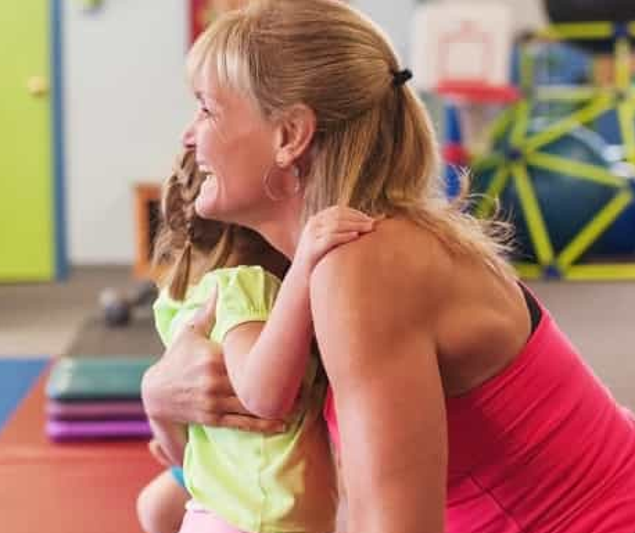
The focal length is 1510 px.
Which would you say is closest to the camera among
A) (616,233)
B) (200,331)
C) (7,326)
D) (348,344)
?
(348,344)

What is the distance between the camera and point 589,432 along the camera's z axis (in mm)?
1560

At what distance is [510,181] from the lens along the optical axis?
27.7 ft

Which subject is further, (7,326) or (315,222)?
(7,326)

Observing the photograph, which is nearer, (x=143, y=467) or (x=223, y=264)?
(x=223, y=264)

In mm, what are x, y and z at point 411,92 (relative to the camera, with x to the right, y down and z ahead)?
(101, -187, 1619)

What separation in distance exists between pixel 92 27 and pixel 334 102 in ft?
24.7

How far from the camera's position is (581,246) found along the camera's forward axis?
328 inches

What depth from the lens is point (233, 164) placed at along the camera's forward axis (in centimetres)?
163

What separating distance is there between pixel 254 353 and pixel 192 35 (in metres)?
7.45

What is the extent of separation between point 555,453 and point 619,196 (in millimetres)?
6983

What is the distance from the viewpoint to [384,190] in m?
1.59

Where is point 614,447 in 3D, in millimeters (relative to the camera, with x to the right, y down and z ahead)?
(310, 189, 1576)

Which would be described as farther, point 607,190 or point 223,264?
point 607,190

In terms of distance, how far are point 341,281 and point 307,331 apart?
140mm

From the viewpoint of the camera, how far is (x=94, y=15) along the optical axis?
888cm

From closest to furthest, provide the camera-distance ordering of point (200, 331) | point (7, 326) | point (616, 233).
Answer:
point (200, 331), point (7, 326), point (616, 233)

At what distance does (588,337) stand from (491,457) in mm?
5007

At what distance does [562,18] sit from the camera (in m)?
8.78

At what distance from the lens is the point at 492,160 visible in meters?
8.41

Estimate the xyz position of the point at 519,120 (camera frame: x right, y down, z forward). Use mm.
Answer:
(1133, -821, 8444)

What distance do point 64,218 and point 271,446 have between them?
24.0 ft

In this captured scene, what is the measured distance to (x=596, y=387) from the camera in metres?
1.61
